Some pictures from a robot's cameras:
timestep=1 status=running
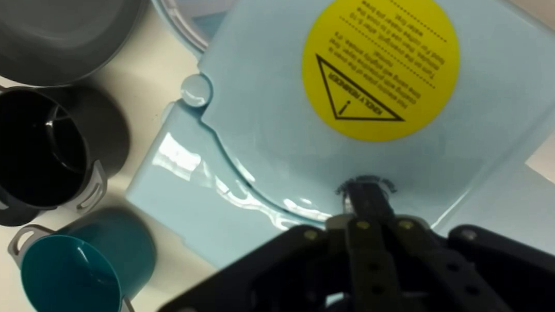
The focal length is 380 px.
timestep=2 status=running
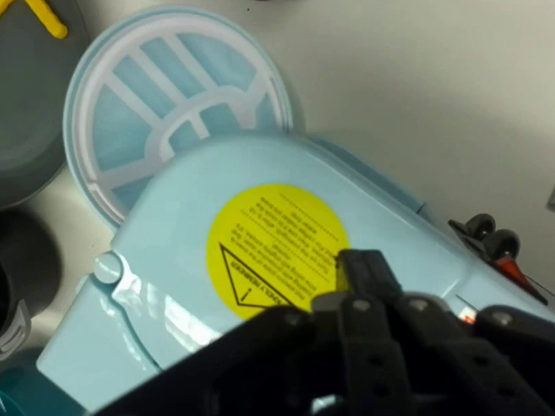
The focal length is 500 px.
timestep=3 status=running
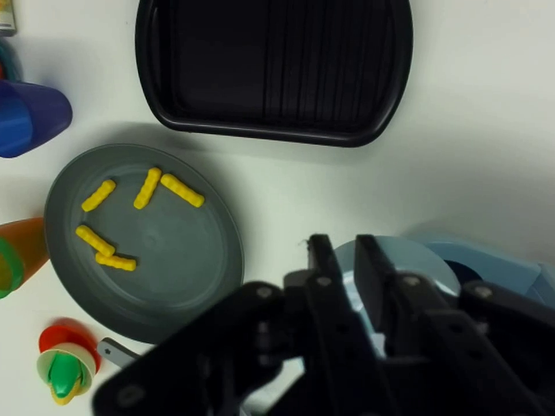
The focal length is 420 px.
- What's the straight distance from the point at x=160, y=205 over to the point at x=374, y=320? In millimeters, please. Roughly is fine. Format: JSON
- {"answer_mm": 392}
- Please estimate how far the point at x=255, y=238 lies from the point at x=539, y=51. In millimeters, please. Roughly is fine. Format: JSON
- {"answer_mm": 322}
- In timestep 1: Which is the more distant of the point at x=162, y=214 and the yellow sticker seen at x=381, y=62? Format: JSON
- {"answer": "point at x=162, y=214"}
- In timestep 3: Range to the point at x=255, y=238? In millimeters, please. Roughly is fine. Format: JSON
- {"answer_mm": 487}
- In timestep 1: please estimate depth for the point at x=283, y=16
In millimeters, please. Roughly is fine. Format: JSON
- {"answer_mm": 162}
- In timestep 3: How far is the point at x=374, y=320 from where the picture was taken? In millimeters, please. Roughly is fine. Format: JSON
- {"answer_mm": 144}
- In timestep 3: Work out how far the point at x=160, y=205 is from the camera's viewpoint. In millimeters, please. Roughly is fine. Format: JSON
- {"answer_mm": 495}
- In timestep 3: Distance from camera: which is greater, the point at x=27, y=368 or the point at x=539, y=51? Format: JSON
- {"answer": "point at x=27, y=368"}
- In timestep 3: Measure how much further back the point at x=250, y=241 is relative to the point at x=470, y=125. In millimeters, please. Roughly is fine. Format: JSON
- {"answer_mm": 89}
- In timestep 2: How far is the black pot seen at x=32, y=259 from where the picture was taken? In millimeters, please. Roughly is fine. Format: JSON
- {"answer_mm": 441}
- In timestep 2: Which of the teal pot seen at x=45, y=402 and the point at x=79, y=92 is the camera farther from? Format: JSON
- {"answer": "teal pot seen at x=45, y=402"}
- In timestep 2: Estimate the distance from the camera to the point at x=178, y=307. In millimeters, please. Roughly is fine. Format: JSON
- {"answer_mm": 234}
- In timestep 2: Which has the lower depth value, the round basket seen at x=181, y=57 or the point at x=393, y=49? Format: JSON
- {"answer": "round basket seen at x=181, y=57"}
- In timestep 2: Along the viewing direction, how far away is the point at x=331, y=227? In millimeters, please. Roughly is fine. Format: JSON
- {"answer_mm": 215}
